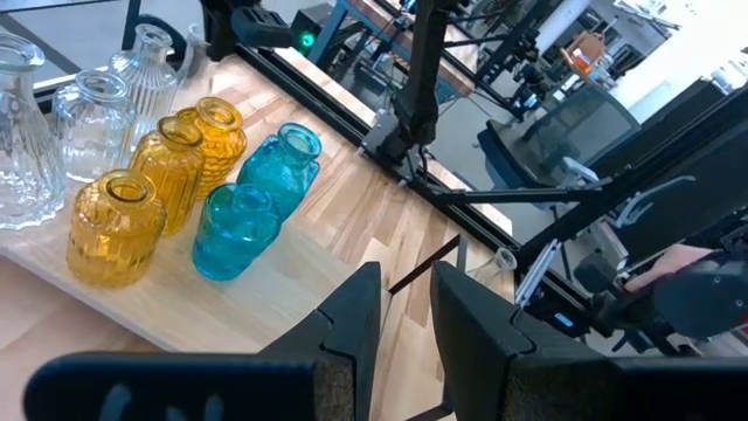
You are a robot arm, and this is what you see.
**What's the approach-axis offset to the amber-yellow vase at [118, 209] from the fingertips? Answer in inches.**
5.9 in.

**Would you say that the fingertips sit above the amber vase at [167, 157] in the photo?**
No.

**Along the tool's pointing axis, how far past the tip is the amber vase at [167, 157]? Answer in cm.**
20.8 cm.

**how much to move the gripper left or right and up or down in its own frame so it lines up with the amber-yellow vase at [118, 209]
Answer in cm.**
19.1 cm to the left, then 3.2 cm down.

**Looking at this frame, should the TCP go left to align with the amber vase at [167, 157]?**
Yes.

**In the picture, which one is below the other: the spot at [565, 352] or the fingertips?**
The spot at [565, 352].

